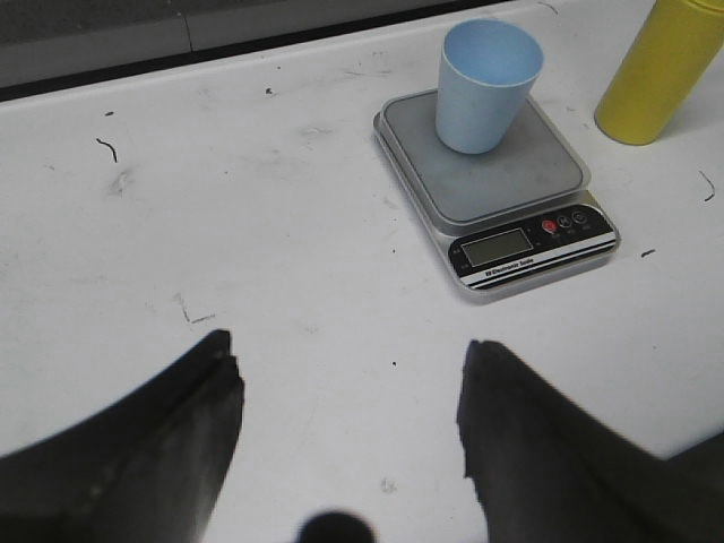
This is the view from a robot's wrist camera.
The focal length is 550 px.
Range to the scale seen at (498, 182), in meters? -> 0.451 m
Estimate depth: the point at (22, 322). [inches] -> 15.6 in
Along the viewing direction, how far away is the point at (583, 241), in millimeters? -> 444 mm
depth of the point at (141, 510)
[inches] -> 2.9 in
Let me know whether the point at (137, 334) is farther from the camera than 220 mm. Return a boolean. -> true
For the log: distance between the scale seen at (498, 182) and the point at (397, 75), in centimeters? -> 18.9 cm
